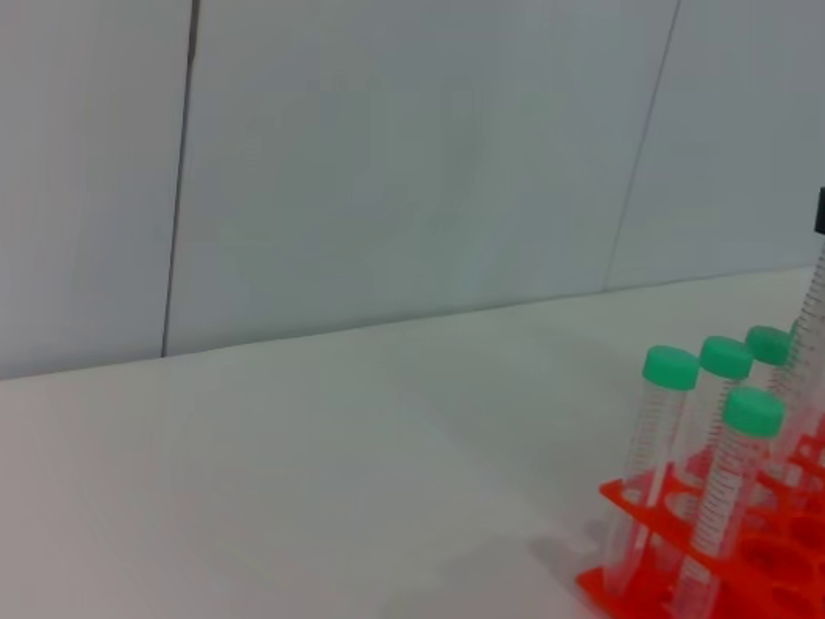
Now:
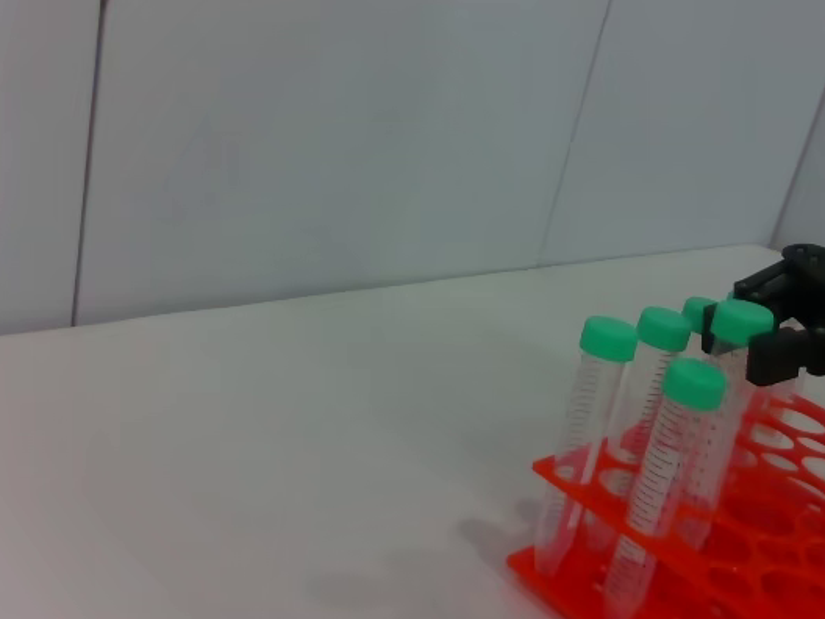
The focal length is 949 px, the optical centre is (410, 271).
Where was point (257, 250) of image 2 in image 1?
[332, 281]
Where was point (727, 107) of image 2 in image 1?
[793, 129]
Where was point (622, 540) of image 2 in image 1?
[687, 560]
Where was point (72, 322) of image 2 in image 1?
[162, 353]
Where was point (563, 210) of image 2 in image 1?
[628, 235]
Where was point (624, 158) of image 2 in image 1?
[689, 183]
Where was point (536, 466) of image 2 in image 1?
[603, 489]
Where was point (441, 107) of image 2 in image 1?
[507, 139]
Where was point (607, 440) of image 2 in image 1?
[672, 464]
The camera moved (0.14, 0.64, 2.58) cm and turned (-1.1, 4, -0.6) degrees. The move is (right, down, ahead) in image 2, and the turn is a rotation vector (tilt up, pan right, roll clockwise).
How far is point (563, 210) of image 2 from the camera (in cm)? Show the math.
In image 1: (628, 235)
Lens distortion: small
Corrected for the turn = (628, 235) rotated by (1.1, -4, 0.6) degrees = (560, 219)
Parallax in y = 219 - 210 = 9 px, too small to triangulate
Estimated depth: about 78.7 cm
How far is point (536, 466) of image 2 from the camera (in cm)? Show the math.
In image 1: (603, 489)
Lens distortion: small
Corrected for the turn = (603, 489) rotated by (1.1, -4, 0.6) degrees = (532, 469)
Parallax in x = 532 - 536 = -4 px, too small to triangulate
Estimated depth: about 38.7 cm
